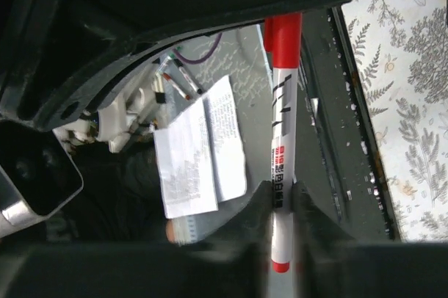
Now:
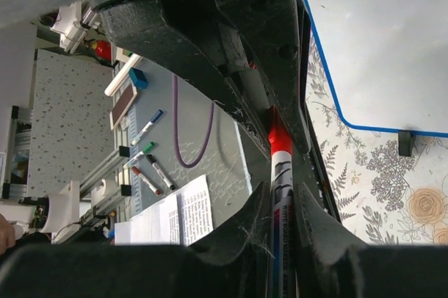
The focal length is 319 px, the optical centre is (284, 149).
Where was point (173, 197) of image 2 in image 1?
[200, 101]
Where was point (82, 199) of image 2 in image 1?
[128, 111]
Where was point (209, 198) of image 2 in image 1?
[233, 100]
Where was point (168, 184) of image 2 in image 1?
[195, 88]
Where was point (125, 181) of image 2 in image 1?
[160, 89]
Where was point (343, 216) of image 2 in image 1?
[373, 112]
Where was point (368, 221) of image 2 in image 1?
[402, 116]
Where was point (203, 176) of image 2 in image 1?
[226, 77]
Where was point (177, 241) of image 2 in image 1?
[207, 145]
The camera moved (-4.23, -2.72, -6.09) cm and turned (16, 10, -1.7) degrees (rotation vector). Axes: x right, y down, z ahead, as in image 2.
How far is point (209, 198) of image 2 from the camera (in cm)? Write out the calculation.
Match in image 1: (233, 100)
Lens distortion: small
With the camera's turn undone = (233, 100) rotated by (-16, -10, 1.7) degrees = (174, 187)
Shift in x = 174 − 209 = -35 px
Pixels from centre = 174 − 284 = -110 px
Depth = (focal length × move right − pixels from centre × move ahead) ÷ shift = (319 × (-4.23) − (-110) × (-6.09)) ÷ (-35) = (-1349.37 − 669.9) ÷ (-35) = -2019.27 ÷ (-35) = 57.7 cm
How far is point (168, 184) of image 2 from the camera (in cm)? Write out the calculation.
Match in image 1: (195, 88)
Lens distortion: small
With the camera's turn undone = (195, 88) rotated by (-16, -10, 1.7) degrees = (134, 173)
Shift in x = 134 − 168 = -34 px
Pixels from centre = 134 − 284 = -150 px
Depth = (focal length × move right − pixels from centre × move ahead) ÷ shift = (319 × (-4.23) − (-150) × (-6.09)) ÷ (-34) = (-1349.37 − 913.5) ÷ (-34) = -2262.87 ÷ (-34) = 66.6 cm
